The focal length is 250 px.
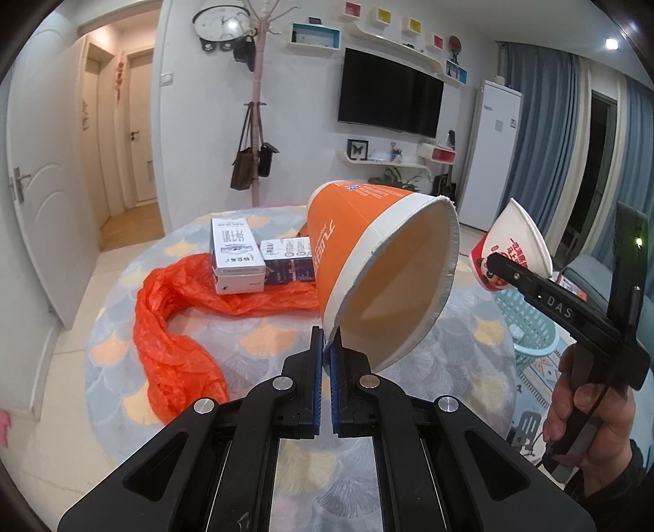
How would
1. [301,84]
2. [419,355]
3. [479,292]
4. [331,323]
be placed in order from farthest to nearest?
[301,84] > [479,292] > [419,355] > [331,323]

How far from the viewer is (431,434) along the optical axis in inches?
2.40

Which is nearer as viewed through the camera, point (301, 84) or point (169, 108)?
point (169, 108)

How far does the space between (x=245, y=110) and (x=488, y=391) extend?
5.932 feet

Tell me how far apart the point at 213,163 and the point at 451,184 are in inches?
92.14

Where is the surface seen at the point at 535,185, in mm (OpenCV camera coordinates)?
(2256, -923, 1910)

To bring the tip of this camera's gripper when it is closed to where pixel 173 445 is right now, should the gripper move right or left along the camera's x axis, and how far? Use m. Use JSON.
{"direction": "left", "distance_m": 0.043}

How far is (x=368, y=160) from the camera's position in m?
1.918

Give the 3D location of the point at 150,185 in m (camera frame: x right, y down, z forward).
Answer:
(-2.208, -1.072, 2.454)

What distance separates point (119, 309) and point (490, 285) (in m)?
0.424

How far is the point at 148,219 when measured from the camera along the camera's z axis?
6.960 ft

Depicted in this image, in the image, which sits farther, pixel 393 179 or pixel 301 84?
pixel 393 179

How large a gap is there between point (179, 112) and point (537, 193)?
328.2 cm

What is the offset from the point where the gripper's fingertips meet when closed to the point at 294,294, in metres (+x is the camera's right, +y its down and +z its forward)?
(-0.037, -0.009, 0.152)

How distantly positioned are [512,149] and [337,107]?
1.825 m

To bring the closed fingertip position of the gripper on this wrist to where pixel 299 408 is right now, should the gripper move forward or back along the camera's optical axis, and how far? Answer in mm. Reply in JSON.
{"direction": "back", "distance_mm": 60}

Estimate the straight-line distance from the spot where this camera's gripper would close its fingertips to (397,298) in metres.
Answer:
0.048

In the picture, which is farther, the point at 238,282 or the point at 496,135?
the point at 496,135

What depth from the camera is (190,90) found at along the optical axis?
3.693 feet

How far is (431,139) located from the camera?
2.079 meters

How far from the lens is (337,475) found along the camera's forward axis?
13.9cm

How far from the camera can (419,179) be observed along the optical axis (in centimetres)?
229.0

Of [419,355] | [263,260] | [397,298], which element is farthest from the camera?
[263,260]

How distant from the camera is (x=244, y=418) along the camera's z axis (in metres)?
0.060

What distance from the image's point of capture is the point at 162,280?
0.754ft

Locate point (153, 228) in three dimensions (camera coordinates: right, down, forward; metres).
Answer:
(-1.660, -0.410, 1.980)

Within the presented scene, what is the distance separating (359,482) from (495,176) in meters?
2.840
